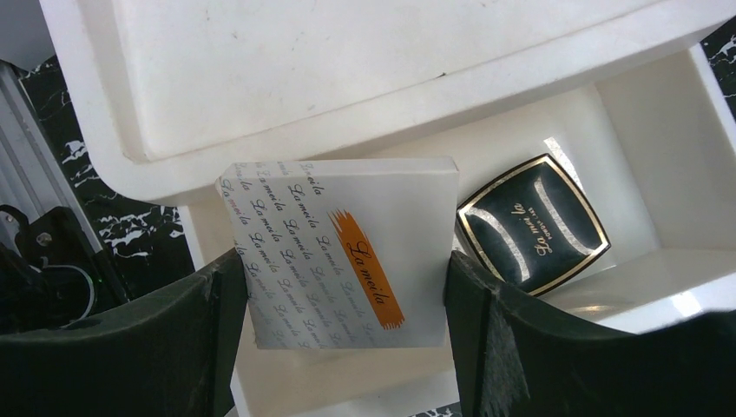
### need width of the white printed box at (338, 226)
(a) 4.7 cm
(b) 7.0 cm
b

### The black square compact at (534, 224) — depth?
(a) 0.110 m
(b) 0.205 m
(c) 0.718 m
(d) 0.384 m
b

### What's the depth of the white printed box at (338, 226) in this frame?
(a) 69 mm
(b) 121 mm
b

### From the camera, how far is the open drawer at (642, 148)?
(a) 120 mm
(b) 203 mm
b

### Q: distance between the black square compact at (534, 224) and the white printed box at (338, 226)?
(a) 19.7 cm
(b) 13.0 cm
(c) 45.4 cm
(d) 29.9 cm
b

